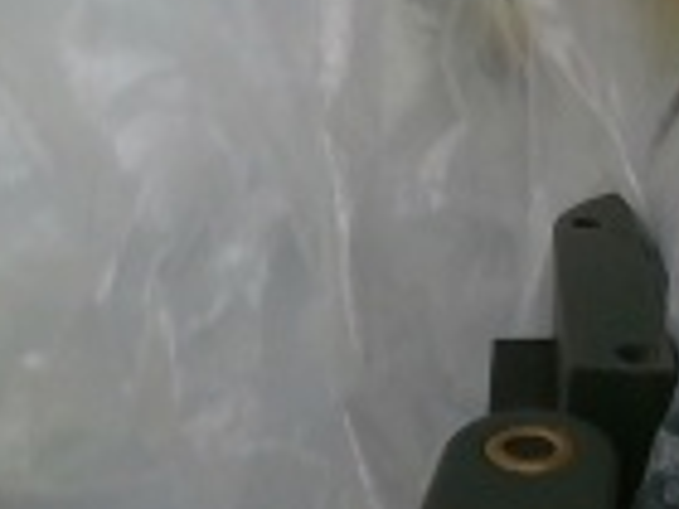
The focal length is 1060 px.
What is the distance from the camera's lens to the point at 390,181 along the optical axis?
0.113 m

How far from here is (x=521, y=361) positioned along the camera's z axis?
0.085 metres

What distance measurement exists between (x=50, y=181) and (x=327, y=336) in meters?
0.046

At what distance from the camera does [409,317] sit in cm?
10.6

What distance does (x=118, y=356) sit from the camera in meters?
0.124

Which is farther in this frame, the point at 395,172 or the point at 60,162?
the point at 60,162

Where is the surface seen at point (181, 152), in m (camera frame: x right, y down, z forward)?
(-0.018, -0.012, 0.133)

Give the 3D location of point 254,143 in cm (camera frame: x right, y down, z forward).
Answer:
(-0.9, -1.3, 12.9)

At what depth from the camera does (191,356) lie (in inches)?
4.73

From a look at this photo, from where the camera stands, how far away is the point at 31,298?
0.130m

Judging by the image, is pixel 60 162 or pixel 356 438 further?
pixel 60 162

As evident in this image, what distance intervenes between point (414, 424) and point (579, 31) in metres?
0.043

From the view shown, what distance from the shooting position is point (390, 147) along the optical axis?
0.376ft

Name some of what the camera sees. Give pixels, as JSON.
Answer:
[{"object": "clear plastic bag", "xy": [235, 128]}]

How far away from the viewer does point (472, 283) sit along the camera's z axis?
0.104 metres

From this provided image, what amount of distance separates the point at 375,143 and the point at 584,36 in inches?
1.00

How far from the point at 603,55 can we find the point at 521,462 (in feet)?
0.169
